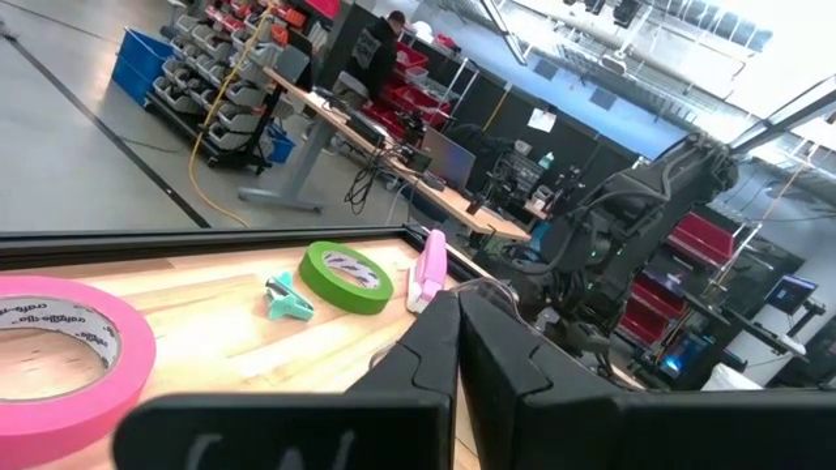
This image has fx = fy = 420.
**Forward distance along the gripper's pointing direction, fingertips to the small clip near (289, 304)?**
0.269m

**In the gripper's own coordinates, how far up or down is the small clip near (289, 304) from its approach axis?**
0.146m down

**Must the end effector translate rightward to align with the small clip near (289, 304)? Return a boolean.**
false

